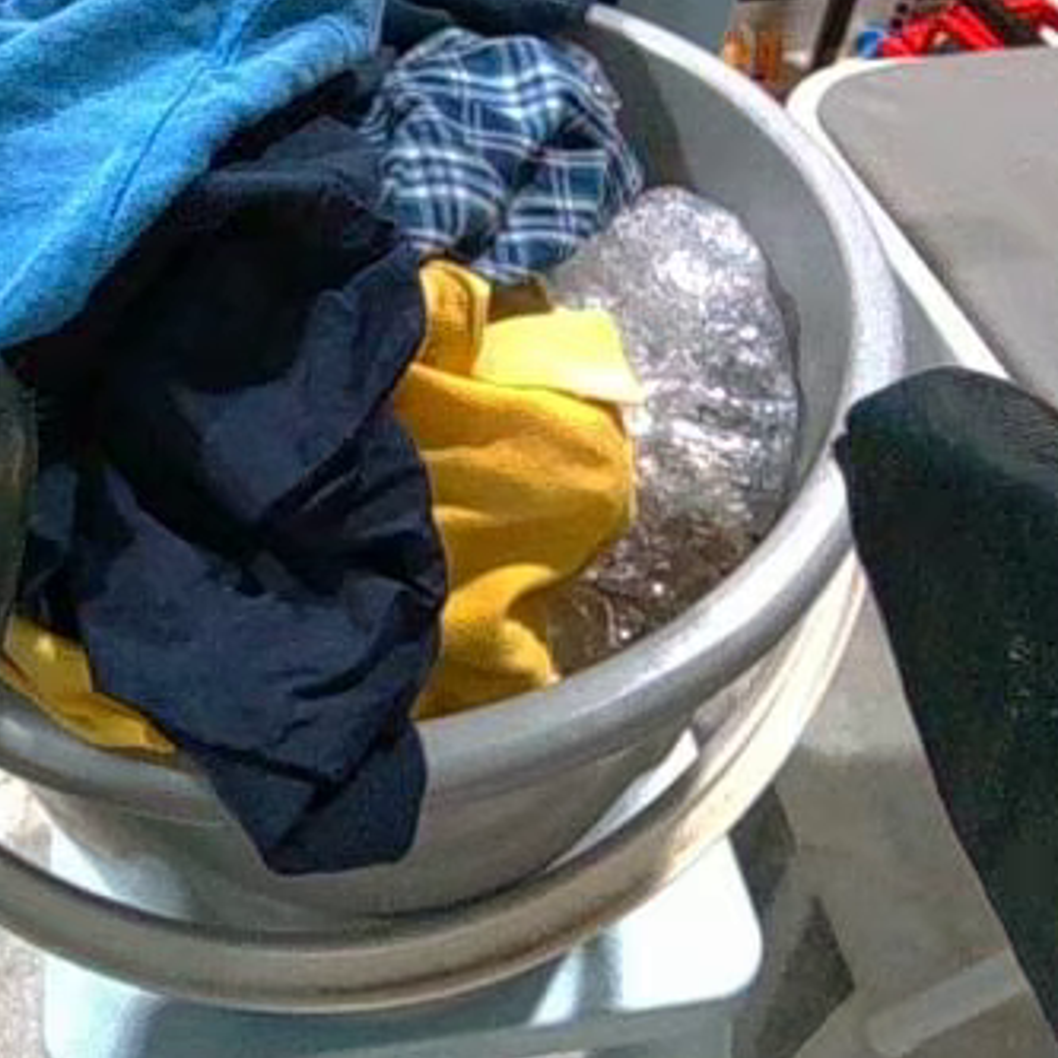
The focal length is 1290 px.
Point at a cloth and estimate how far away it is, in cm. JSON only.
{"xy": [509, 163], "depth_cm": 34.6}
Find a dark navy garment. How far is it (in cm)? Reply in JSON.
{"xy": [233, 544], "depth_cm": 25.4}
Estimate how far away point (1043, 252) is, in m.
0.639
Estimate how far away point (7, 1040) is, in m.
0.826
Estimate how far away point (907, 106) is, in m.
0.736
